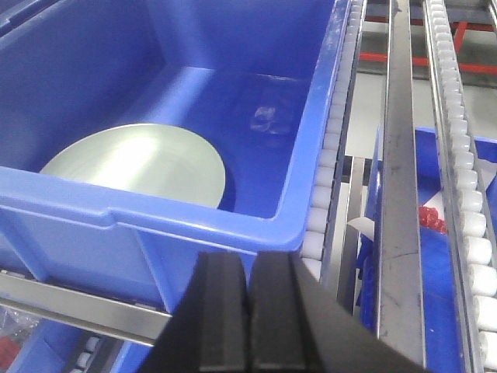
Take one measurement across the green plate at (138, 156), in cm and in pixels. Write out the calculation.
Physical size ≈ 19.9 cm
Opposite edges: (73, 143), (225, 173)
Apparent size = √((225 - 73)² + (173 - 143)²) = 155 px
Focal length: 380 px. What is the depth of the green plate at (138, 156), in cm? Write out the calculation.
Depth = focal length · physical size / apparent size = 380 · 19.9 / 155 = 48.8 cm
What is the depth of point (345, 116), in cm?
59.6
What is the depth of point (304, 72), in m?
0.640
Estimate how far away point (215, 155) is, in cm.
48.0
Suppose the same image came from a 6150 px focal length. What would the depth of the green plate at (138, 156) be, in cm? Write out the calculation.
Depth = focal length · physical size / apparent size = 6150 · 19.9 / 155 = 789.6 cm
